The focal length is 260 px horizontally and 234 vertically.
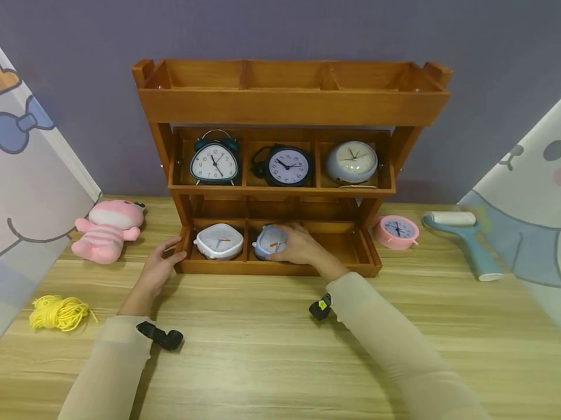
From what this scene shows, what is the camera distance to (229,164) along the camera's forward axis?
45.9 cm

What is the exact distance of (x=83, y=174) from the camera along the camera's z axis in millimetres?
619

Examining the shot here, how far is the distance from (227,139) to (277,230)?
9.87 inches

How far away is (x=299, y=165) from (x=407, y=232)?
339 mm

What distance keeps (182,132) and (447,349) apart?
63.0cm

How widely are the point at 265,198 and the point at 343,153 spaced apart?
310 millimetres

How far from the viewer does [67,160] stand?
1.907 feet

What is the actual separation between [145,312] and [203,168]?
0.289 m

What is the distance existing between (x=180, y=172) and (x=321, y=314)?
0.390 meters

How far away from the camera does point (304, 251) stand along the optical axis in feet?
1.576

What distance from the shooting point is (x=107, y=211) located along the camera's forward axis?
0.563 meters

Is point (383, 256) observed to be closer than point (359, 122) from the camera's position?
No

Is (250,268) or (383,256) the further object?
(383,256)

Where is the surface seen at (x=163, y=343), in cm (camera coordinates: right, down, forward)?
(-18.9, 24.1, 40.9)

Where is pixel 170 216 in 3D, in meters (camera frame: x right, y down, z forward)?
(-0.283, 0.019, 0.655)

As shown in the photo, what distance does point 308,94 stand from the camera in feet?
1.106

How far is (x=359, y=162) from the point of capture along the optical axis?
485 mm

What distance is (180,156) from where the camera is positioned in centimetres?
49.1

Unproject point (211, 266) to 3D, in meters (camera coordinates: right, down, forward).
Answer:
(-0.142, 0.130, 0.531)

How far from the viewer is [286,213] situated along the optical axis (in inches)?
28.09
